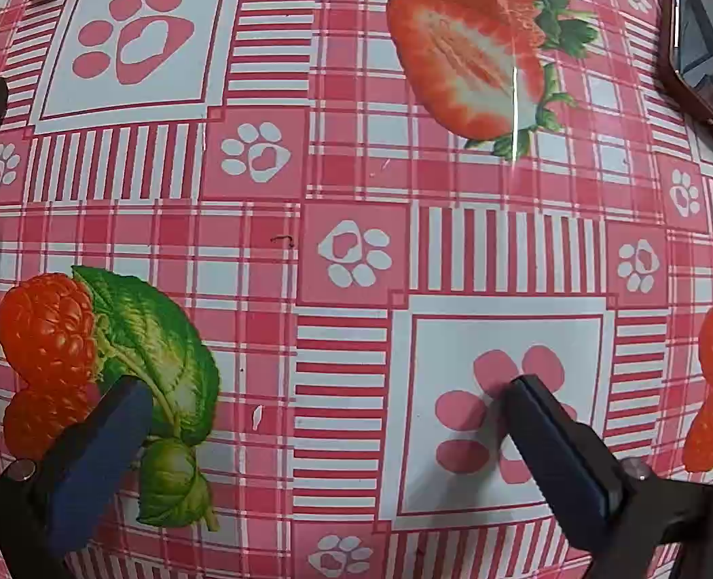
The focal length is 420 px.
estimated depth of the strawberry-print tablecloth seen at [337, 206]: 11.2 centimeters.
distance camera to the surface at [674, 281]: 12.0 centimeters.
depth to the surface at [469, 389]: 11.4 centimeters.
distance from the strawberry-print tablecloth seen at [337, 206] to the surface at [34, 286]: 10.1 centimeters.
